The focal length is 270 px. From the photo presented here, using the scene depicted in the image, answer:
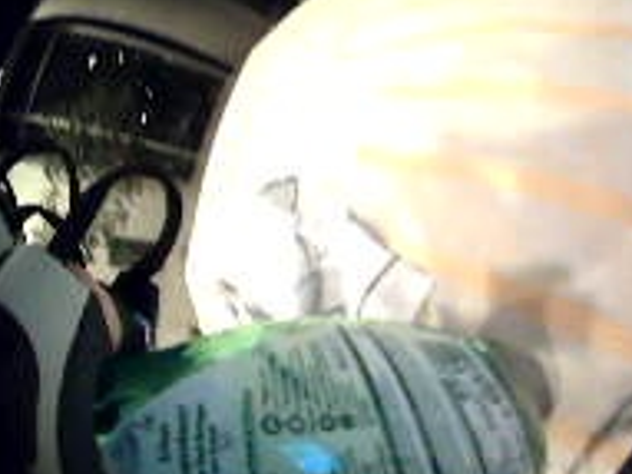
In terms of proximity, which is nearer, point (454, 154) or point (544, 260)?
point (544, 260)

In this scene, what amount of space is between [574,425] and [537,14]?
0.304 metres

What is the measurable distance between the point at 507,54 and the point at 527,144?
8.2cm

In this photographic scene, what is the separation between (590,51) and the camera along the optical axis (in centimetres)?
8.3

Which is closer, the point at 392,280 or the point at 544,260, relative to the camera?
the point at 544,260

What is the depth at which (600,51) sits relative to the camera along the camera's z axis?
76 millimetres

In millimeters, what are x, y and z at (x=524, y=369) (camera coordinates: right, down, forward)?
(117, 84, 115)

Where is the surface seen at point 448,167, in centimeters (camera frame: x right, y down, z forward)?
(9.2, -5.0, 17.2)

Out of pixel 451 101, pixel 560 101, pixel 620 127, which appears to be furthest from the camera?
pixel 451 101

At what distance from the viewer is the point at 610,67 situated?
7.3 cm

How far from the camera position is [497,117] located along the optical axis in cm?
14.4

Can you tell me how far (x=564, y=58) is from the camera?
101mm

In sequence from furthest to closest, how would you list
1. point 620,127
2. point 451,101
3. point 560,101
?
1. point 451,101
2. point 560,101
3. point 620,127

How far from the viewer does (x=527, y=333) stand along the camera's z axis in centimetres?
11.8

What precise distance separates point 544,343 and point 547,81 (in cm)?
17.5

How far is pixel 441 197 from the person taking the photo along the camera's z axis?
0.174 meters

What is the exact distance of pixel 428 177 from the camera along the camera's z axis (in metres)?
0.184

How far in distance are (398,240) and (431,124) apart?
96 millimetres

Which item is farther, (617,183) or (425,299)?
(425,299)

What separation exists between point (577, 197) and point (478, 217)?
66 mm

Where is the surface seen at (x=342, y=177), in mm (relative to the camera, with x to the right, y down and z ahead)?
(25, -58, 263)

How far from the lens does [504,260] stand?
135 mm

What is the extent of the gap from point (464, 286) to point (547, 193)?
8.0 cm
